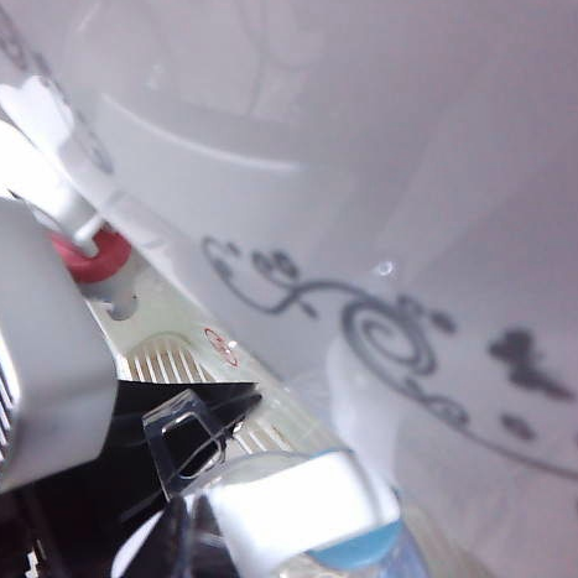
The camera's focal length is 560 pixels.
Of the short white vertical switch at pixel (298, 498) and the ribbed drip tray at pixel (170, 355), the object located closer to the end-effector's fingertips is the short white vertical switch.
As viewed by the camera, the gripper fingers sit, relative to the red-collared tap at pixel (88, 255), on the right.
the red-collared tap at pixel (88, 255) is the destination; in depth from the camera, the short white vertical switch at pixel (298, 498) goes farther
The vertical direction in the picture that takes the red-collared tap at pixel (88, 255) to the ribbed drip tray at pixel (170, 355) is down.
